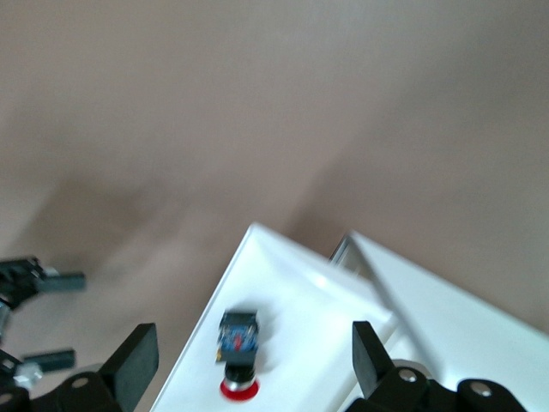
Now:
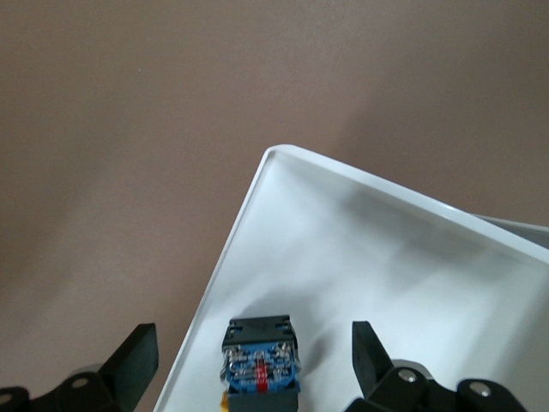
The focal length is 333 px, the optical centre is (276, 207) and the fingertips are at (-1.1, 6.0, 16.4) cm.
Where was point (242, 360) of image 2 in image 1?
[229, 333]
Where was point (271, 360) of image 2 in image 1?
[244, 334]
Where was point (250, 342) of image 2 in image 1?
[234, 324]
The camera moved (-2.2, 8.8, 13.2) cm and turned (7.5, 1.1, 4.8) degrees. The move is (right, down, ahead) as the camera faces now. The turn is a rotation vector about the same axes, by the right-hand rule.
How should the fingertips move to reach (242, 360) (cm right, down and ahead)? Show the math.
In image 1: (229, 333)
Lens distortion: small
Without the rotation = (229, 333) rotated by (-7.5, -1.1, -4.8) degrees = (233, 390)
Shift in y = 390 − 360 = 30 px
Pixels from centre = 390 − 207 = 183 px
Depth = (focal length × move down − pixels from centre × move ahead) / shift = (333 × 8.8 − 183 × 13.2) / 30 = (2930.4 − 2415.6) / 30 = 514.8 / 30 = 17.2 cm
Right of the camera = (x − centre x) × depth / focal length = (242 − 276) × 17.2 / 333 = -1.8 cm
Down from the camera = (y − centre y) × depth / focal length = (360 − 207) × 17.2 / 333 = 7.9 cm
Offset = (right, down, depth) − fingertips = (-1.8, 7.9, 17.2) − (-1.1, 6.0, 16.4) = (-0.7, 1.9, 0.8) cm
Between the fingers? no
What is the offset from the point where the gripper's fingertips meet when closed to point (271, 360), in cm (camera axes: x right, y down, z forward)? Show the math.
In image 1: (244, 334)
Lens distortion: small
Without the rotation = (244, 334) rotated by (-7.5, -1.1, -4.8) degrees = (249, 390)
Shift in y = 390 − 360 = 30 px
Pixels from centre = 390 − 207 = 183 px
Depth = (focal length × move down − pixels from centre × move ahead) / shift = (333 × 8.8 − 183 × 13.2) / 30 = (2930.4 − 2415.6) / 30 = 514.8 / 30 = 17.2 cm
Right of the camera = (x − centre x) × depth / focal length = (271 − 276) × 17.2 / 333 = -0.3 cm
Down from the camera = (y − centre y) × depth / focal length = (360 − 207) × 17.2 / 333 = 7.9 cm
Offset = (right, down, depth) − fingertips = (-0.3, 7.9, 17.2) − (-1.1, 6.0, 16.4) = (0.8, 1.9, 0.8) cm
Between the fingers? no
